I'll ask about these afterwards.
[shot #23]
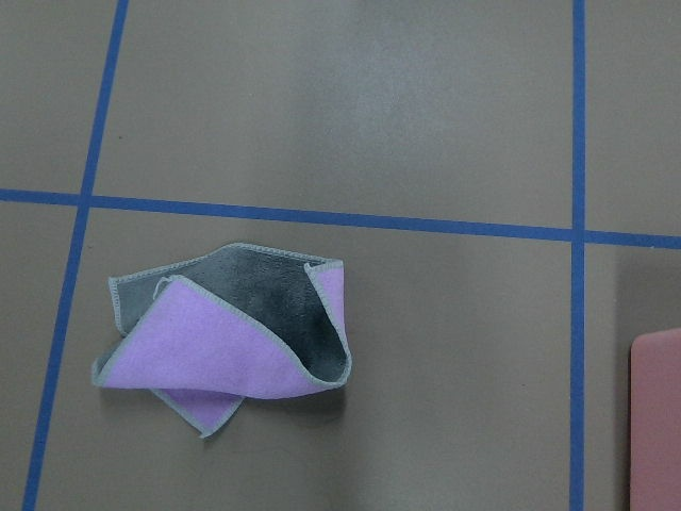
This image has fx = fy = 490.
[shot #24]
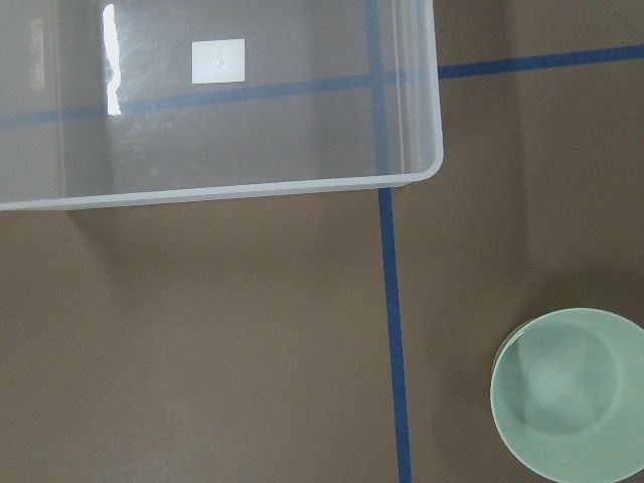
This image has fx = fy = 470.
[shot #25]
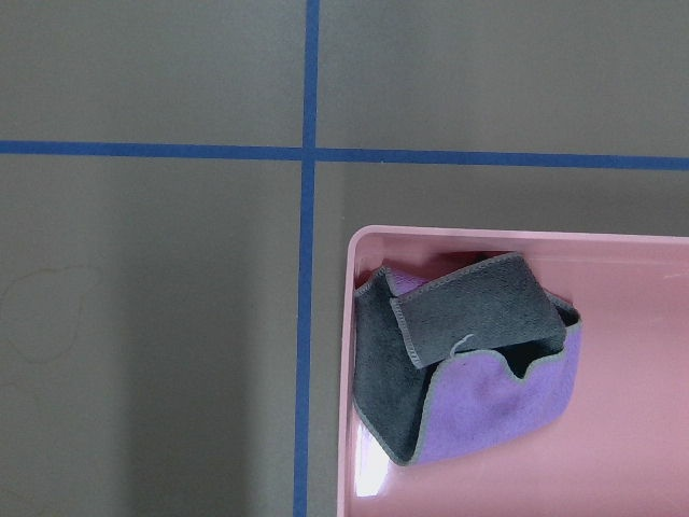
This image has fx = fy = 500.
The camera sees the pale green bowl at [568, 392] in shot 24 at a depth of 34.9 centimeters.
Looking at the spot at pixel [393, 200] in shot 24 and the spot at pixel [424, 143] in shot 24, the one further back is the spot at pixel [393, 200] in shot 24.
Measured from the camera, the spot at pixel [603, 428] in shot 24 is 34.2 centimeters away.
